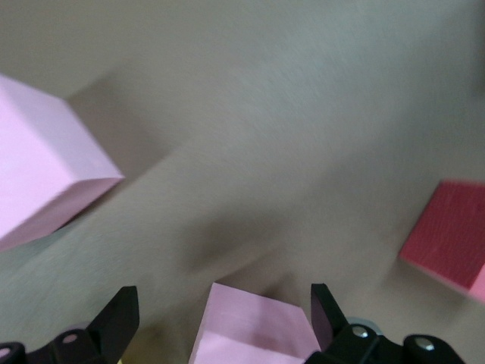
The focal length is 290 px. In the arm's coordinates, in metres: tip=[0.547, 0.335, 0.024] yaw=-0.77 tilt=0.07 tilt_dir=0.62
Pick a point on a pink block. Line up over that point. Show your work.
Pink block: pixel (254, 327)
Where the gripper would land: (226, 272)
Gap right in the image ~ 0.015 m
Gap up in the image ~ -0.014 m
Image right, in the arm's axes = (cos(yaw), sin(yaw)) = (cos(-0.77), sin(-0.77)) = (0.718, -0.696)
Image up, in the arm's axes = (-sin(yaw), cos(yaw)) = (0.696, 0.718)
Move = gap right * image right + gap up * image up = 0.015 * (0.718, -0.696) + (-0.014) * (0.696, 0.718) = (0.001, -0.020) m
Goal = tip + move = (0.547, 0.335) + (0.001, -0.020) = (0.548, 0.315) m
Length of the move = sqrt(0.001**2 + (-0.020)**2) = 0.02002 m
Lined up to begin with (within 0.02 m)? 0.02002 >= 0.02, so no
